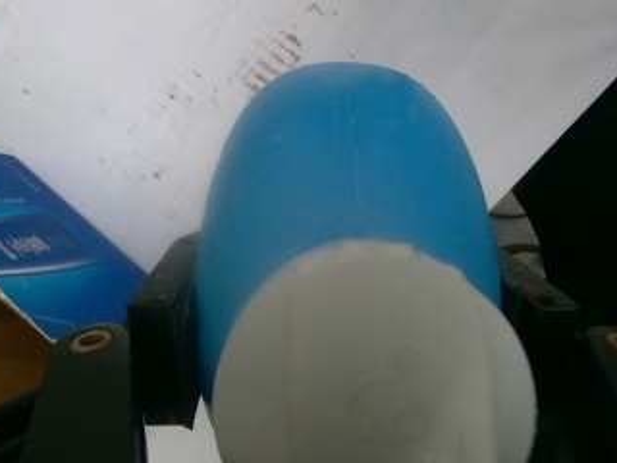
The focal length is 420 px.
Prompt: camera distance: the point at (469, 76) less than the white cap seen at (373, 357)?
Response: No

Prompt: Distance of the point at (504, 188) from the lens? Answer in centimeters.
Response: Around 38.9 centimeters

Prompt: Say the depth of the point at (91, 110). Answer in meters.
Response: Around 0.399 meters

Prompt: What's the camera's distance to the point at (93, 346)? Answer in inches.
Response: Around 2.6 inches

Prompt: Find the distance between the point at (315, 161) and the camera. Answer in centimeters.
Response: Around 7.3 centimeters

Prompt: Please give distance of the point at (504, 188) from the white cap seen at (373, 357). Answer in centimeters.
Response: Around 38.0 centimeters

